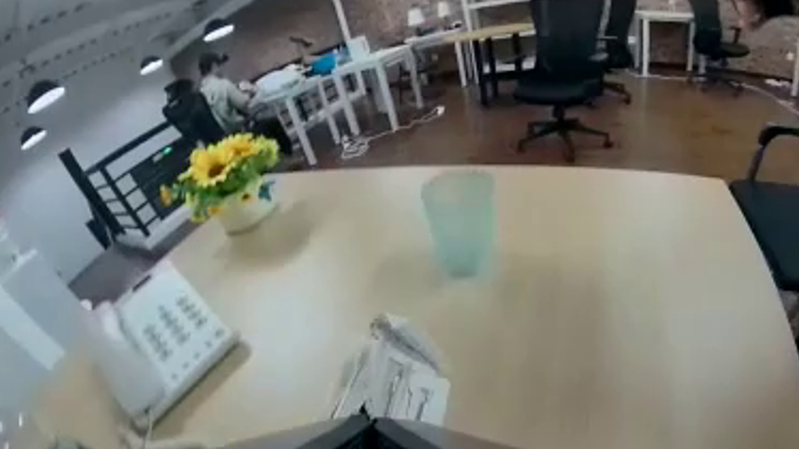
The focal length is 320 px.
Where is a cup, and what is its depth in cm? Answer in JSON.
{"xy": [458, 202], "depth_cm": 33.4}
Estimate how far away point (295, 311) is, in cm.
41.3
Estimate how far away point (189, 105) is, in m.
2.075
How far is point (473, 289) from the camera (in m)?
0.352
